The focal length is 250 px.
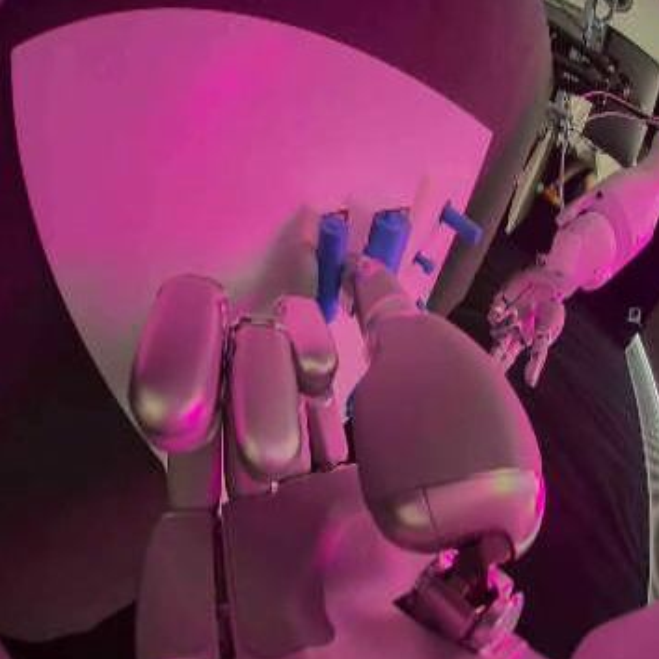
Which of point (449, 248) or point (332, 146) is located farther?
point (449, 248)

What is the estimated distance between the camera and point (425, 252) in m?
0.254

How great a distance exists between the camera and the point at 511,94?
0.219 m

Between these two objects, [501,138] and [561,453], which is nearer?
[501,138]

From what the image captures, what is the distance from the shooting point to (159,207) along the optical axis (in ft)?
0.246

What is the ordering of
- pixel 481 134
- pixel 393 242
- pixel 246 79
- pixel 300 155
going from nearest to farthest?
1. pixel 246 79
2. pixel 300 155
3. pixel 393 242
4. pixel 481 134

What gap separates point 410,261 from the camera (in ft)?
0.768

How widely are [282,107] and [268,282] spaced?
7.0cm

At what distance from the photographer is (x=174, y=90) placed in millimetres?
58

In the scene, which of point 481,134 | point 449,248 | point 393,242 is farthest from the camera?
point 449,248

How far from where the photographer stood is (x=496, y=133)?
246 mm

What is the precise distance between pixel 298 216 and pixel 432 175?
0.450ft

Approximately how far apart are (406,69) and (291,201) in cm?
9.6

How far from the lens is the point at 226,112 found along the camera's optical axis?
2.91 inches

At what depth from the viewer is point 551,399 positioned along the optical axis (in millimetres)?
985

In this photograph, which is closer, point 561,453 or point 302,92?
point 302,92

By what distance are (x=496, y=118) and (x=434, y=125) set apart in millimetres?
165

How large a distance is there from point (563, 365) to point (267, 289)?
1.786 metres

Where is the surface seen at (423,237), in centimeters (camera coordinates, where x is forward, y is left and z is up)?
(23.0, -9.2, 7.3)

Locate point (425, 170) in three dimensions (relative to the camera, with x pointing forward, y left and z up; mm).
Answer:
(176, -76, 103)

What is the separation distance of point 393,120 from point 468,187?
19.1 cm

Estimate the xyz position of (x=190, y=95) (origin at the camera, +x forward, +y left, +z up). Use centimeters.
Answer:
(6.3, 4.7, 6.1)

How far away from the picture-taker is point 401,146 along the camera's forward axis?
145 millimetres
